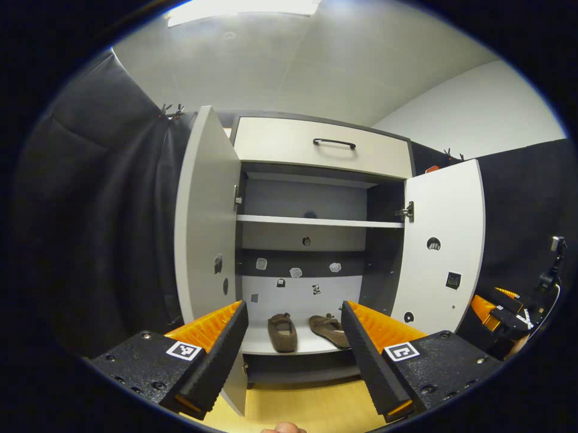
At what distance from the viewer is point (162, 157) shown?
0.668 meters

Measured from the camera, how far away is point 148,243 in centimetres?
60.6

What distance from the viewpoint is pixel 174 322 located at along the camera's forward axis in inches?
25.20

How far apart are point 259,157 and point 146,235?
1.901 feet

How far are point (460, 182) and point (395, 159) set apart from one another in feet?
0.667

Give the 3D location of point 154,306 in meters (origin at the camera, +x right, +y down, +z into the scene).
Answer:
(-0.560, 0.416, 0.567)

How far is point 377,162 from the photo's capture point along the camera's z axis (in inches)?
16.57

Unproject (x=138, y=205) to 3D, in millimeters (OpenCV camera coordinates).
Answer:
(-557, -47, 550)

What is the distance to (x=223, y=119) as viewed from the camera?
83.7cm

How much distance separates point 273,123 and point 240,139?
0.087 m

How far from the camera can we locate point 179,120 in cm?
69.5

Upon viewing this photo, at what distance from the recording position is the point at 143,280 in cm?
54.5

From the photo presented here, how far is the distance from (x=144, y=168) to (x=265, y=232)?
1.814ft

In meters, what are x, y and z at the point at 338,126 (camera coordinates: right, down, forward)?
(0.117, -0.250, 0.412)

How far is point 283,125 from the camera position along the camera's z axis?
15.73 inches

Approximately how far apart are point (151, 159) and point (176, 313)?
0.762 metres

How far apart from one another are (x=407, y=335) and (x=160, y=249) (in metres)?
0.850

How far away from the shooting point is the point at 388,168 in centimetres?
42.3
